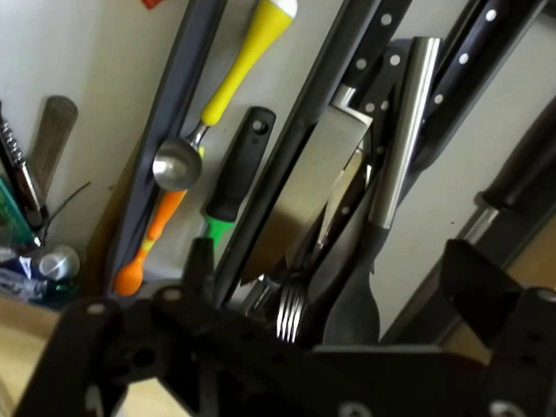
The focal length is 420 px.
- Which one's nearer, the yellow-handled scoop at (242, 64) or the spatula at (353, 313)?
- the yellow-handled scoop
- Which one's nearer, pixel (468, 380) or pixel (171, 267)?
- pixel (468, 380)
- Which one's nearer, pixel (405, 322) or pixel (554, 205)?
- pixel (554, 205)
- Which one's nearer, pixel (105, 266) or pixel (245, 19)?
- pixel (245, 19)
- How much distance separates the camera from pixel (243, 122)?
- about 0.377m
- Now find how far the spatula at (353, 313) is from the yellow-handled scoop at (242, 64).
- about 0.258m
